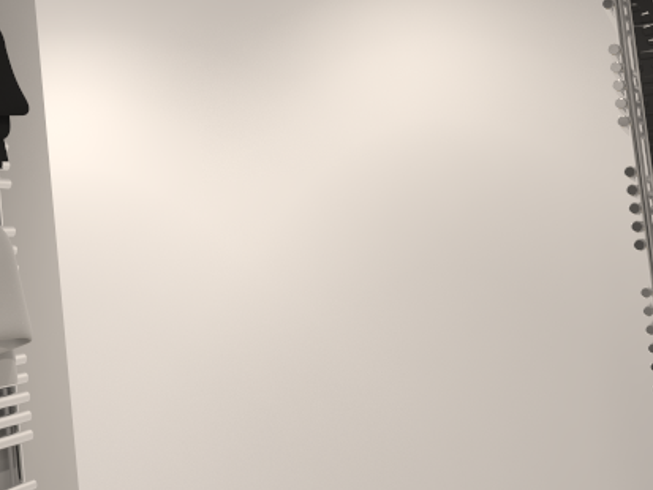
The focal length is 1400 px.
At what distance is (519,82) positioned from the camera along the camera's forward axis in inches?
153

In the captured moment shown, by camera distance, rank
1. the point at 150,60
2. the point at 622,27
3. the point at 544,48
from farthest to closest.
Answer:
the point at 150,60 → the point at 544,48 → the point at 622,27

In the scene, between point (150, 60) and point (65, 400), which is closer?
point (65, 400)

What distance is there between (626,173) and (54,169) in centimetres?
210

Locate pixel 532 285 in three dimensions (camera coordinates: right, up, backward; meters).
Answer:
(0.56, -0.11, -3.88)

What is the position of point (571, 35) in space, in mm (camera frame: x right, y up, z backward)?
(665, 572, -3840)

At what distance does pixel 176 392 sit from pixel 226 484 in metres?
0.30

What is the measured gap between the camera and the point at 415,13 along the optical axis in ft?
13.0

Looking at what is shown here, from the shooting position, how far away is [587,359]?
3.84m

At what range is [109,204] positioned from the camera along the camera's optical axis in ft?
13.8

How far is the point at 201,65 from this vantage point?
13.5 ft

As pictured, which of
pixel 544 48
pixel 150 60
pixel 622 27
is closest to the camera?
pixel 622 27

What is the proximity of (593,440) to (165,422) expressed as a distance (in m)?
1.23

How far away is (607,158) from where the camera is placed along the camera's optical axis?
3.82 metres

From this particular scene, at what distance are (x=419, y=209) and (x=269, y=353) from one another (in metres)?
0.60

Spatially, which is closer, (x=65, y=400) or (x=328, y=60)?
(x=65, y=400)

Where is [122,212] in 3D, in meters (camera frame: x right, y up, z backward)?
(-0.61, 0.10, -4.20)

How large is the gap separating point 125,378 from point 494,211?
3.96 feet

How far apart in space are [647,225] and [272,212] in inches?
62.0

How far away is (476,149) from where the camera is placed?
3.91 m

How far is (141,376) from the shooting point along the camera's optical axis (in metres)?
4.18

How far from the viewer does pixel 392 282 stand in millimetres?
3978
